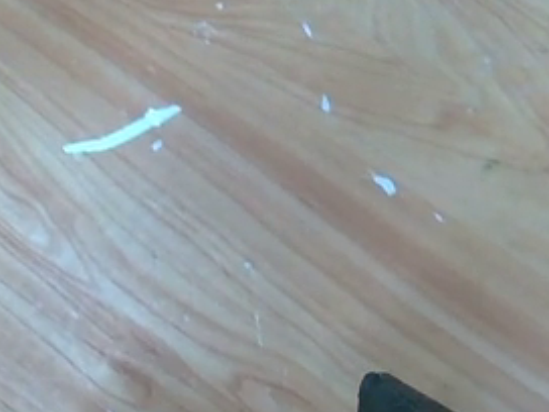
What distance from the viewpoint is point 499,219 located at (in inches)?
8.06

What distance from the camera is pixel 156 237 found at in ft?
0.688

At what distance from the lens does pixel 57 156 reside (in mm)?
216

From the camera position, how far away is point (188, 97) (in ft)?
0.712

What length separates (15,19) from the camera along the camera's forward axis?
0.741 feet

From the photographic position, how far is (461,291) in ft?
0.662

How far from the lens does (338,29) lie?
21.8cm

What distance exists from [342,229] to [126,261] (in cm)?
5.8

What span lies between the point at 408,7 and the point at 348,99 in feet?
0.094

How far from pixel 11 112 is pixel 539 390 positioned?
0.158 metres

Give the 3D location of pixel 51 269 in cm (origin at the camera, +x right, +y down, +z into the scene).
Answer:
(-6.1, 1.7, 21.0)

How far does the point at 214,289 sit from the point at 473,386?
68mm

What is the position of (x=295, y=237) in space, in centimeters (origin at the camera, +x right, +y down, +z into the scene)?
(0.5, 0.8, 20.7)

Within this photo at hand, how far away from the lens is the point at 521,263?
20.2 cm

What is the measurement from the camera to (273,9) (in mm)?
220

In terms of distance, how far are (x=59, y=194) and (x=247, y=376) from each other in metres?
0.072

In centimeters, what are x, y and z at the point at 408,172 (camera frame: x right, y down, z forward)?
(3.3, -0.8, 20.9)
